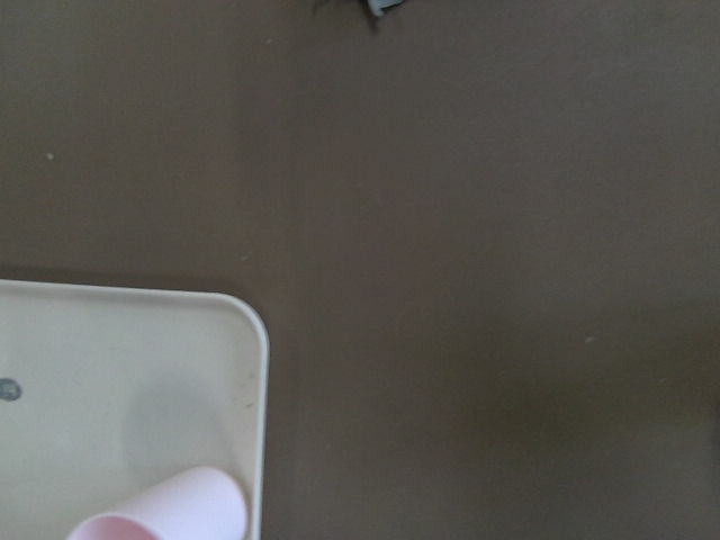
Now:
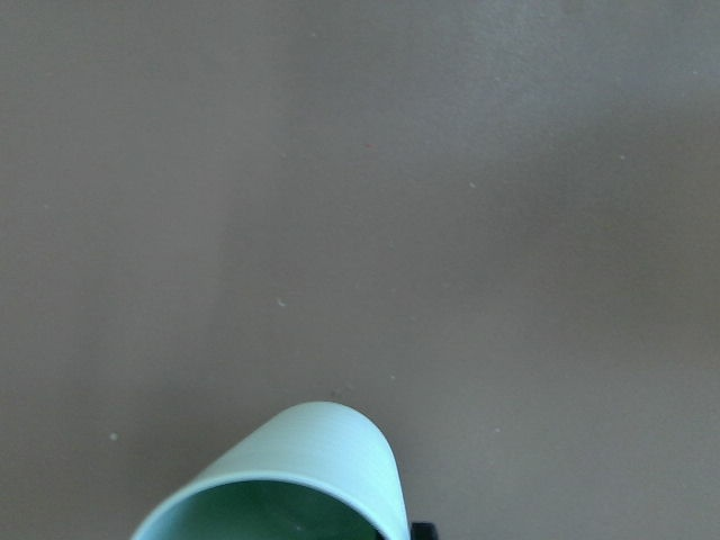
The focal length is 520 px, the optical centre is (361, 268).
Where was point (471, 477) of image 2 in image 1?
out of view
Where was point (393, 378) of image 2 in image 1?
out of view
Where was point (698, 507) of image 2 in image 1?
out of view
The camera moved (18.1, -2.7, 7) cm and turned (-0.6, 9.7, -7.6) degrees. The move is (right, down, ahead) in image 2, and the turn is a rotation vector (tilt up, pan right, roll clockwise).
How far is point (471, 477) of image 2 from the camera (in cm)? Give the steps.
Match in image 1: out of view, so can't triangulate
Depth by eye: about 21.5 cm
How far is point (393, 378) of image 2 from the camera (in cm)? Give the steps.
Match in image 1: out of view, so can't triangulate
Depth by eye: about 21.6 cm
